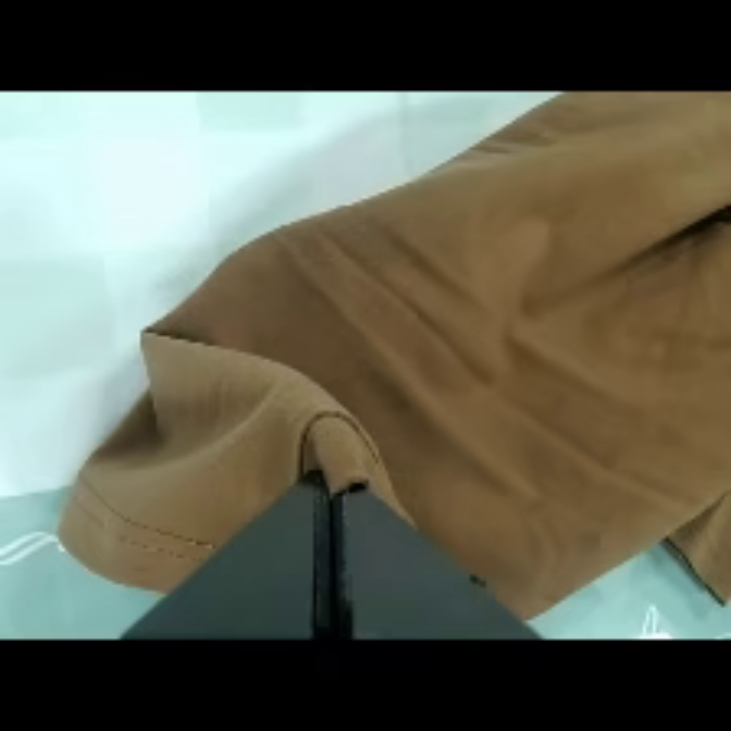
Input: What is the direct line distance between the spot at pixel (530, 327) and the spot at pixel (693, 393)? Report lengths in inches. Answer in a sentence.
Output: The spot at pixel (530, 327) and the spot at pixel (693, 393) are 3.4 inches apart.
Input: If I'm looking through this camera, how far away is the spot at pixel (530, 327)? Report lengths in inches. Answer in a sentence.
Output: In camera coordinates, the spot at pixel (530, 327) has a depth of 12.4 inches.
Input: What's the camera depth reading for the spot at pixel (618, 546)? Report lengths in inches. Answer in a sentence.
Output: The depth of the spot at pixel (618, 546) is 13.2 inches.
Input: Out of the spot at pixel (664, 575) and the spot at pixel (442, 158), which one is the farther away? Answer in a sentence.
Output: Of the spot at pixel (664, 575) and the spot at pixel (442, 158), the one with the larger depth is the spot at pixel (664, 575).
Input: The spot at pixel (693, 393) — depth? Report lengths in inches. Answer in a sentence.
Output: The camera's distance to the spot at pixel (693, 393) comes out to 13.5 inches.
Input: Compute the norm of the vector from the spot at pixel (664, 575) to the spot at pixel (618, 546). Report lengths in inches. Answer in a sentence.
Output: The distance of the spot at pixel (664, 575) from the spot at pixel (618, 546) is about 2.1 inches.
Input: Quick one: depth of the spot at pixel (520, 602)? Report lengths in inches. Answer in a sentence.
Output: From the lens, the spot at pixel (520, 602) is about 12.8 inches away.
